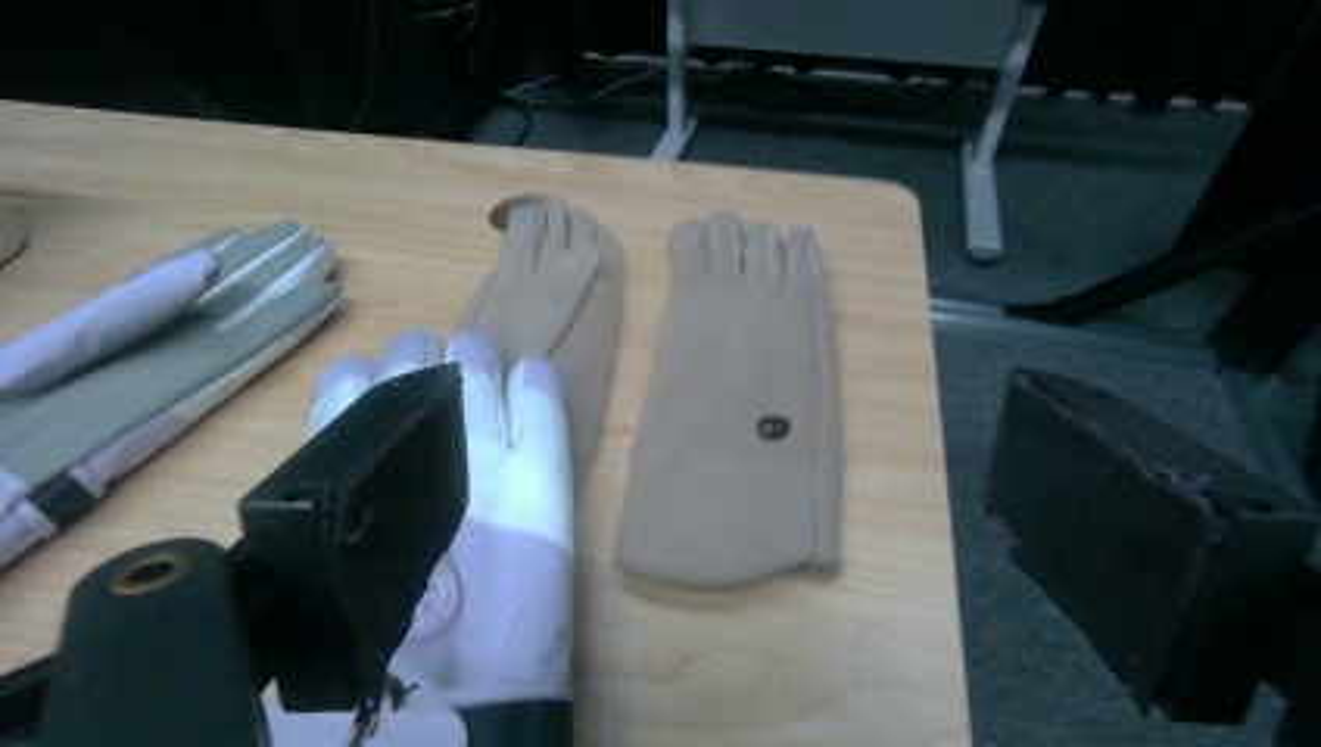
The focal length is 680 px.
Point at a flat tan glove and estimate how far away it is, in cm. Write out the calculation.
Position in the image: (749, 421)
Edge pixels: (648, 396), (835, 407)
Apparent size = √((835 − 648)² + (407 − 396)²) = 187 px
True size ≈ 8.5 cm
Depth = focal length × true size / apparent size = 680 × 8.5 / 187 = 30.9 cm
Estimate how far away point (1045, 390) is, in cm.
8.4
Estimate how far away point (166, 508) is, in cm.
28.5
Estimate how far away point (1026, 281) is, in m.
1.393
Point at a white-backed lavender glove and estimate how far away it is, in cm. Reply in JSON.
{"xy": [500, 515], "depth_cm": 23.7}
